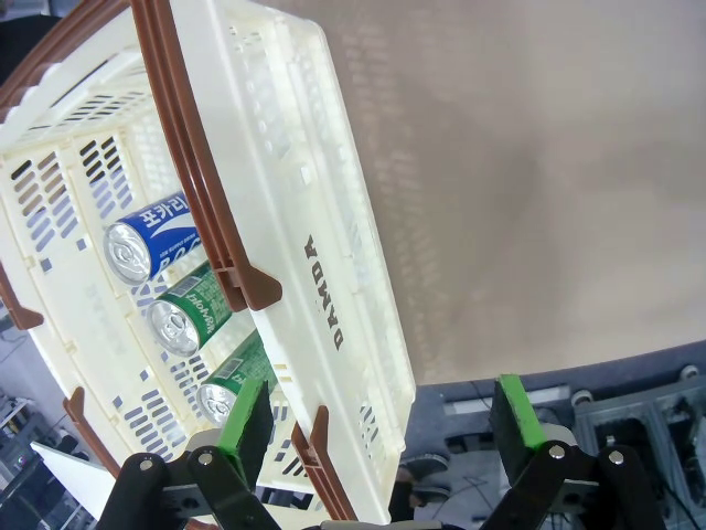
closer: the spot at pixel x=426, y=181 or the Shopping basket at x=320, y=275 = Shopping basket at x=320, y=275
est. distance the spot at pixel x=293, y=149 to the blue can at x=153, y=235 (m) = 0.126
the spot at pixel x=491, y=139 to the Shopping basket at x=320, y=275 straight line (m) = 0.176
distance from camera to the spot at pixel x=368, y=161 (m) = 0.323
estimated 3D distance, the spot at pixel x=253, y=401 to the spot at pixel x=368, y=161 (m) = 0.249
d_depth(the spot at pixel x=244, y=71, the spot at pixel x=253, y=401) (m) = 0.043
the blue can at x=153, y=235 observed depth (m) = 0.263
the spot at pixel x=417, y=276 depth (m) = 0.356
